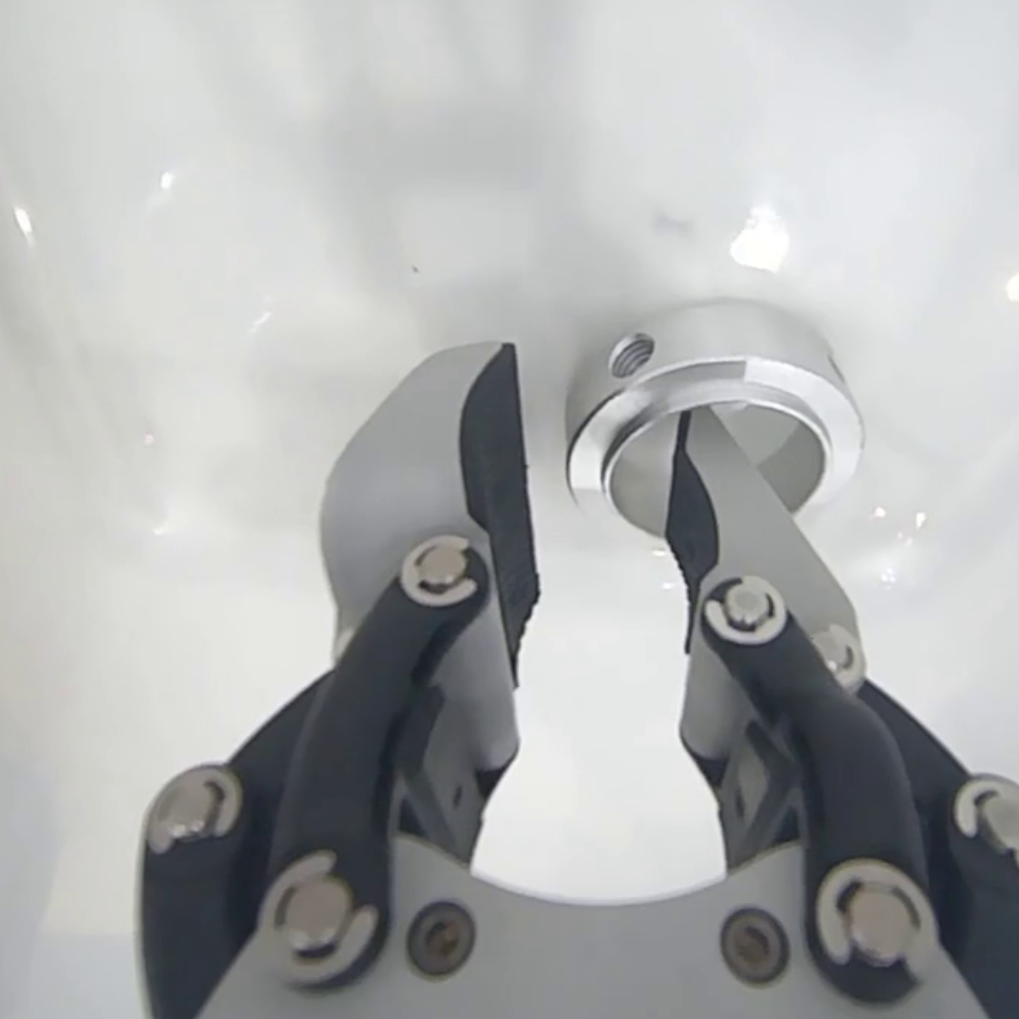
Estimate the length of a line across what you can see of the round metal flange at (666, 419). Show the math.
Physical span ≈ 4.4 cm
Edge pixels: (569, 436), (848, 390)
Apparent span = √((848 − 569)² + (436 − 390)²) = 283 px
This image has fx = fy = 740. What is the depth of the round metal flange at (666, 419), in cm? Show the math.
Depth = focal length × physical span / apparent span = 740 × 4.4 / 283 = 11.5 cm
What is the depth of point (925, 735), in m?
0.08
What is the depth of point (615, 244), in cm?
10.8
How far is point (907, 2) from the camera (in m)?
0.09
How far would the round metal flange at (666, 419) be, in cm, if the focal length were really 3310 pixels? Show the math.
Depth = focal length × physical span / apparent span = 3310 × 4.4 / 283 = 51.5 cm
